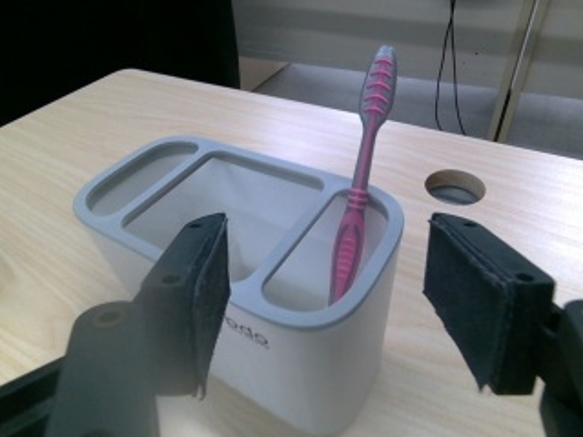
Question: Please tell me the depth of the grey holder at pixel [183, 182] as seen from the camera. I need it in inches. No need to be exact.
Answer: 8

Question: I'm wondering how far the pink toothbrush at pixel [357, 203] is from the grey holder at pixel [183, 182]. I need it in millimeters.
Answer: 93

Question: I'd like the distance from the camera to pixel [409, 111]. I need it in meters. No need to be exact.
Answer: 1.66

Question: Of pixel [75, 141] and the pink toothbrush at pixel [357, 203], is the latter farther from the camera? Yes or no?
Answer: No.

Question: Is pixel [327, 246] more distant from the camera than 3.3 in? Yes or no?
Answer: Yes.

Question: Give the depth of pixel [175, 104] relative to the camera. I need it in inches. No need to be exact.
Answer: 20

